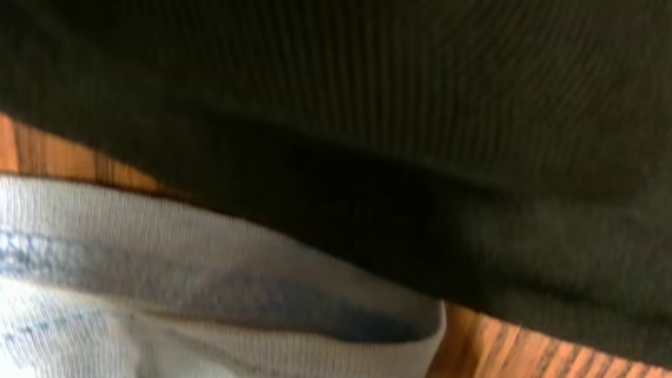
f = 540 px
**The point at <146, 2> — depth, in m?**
approximately 0.058 m

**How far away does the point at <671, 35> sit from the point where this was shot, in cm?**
approximately 6.8 cm

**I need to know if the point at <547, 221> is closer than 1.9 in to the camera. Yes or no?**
no

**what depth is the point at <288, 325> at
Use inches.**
approximately 3.1 in

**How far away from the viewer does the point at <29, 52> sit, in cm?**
approximately 6.1 cm

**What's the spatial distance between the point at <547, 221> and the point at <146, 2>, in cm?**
approximately 6.0 cm

